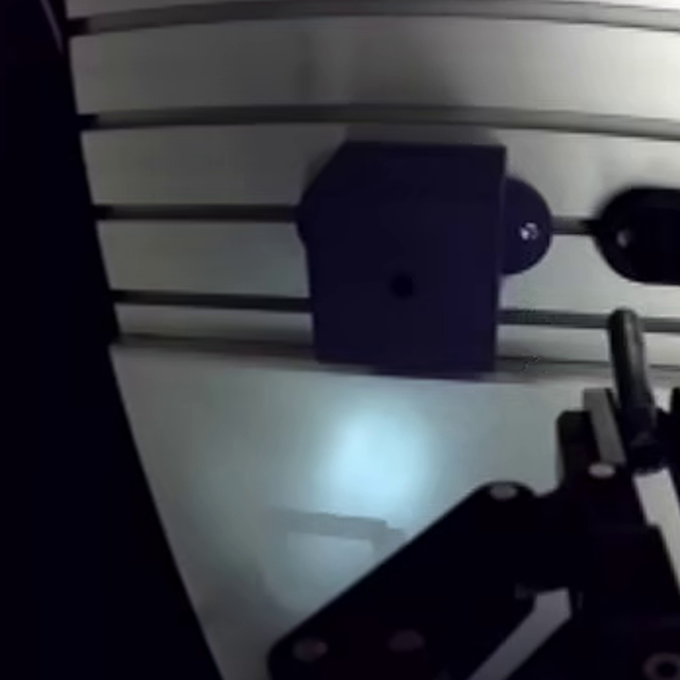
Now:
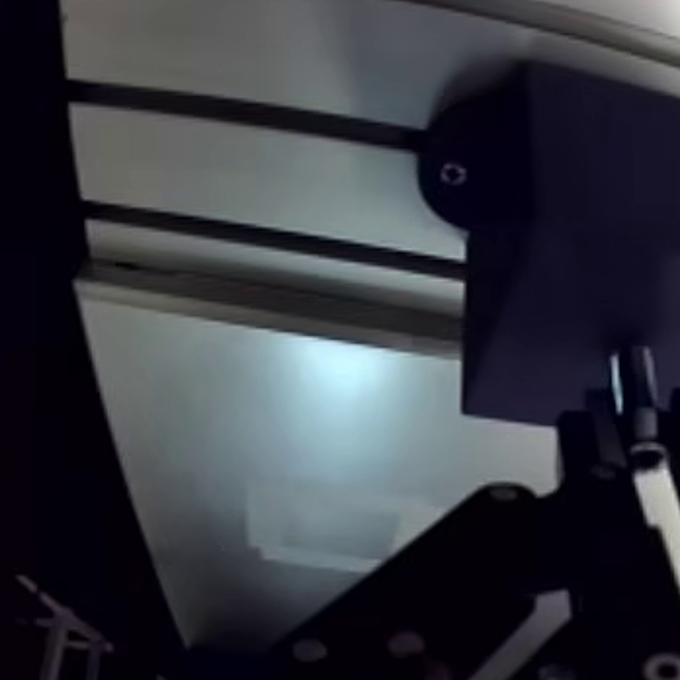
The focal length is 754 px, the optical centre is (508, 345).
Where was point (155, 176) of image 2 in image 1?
[155, 265]
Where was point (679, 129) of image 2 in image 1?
[435, 158]
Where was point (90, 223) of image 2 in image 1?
[119, 306]
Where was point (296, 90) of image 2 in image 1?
[225, 192]
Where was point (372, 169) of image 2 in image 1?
[278, 239]
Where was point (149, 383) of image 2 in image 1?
[169, 427]
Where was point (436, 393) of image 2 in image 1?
[363, 410]
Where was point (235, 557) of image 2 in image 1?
[263, 608]
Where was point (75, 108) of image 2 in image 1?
[101, 224]
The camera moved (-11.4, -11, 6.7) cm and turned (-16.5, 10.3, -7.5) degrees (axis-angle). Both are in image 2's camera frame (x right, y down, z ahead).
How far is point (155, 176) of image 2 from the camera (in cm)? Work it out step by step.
Same point in image 1: (155, 265)
Lens distortion: too large to triangulate
Estimated depth ≈ 22.8 cm
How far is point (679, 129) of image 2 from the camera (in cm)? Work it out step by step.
Same point in image 1: (435, 158)
Lens distortion: too large to triangulate
Estimated depth ≈ 19.7 cm
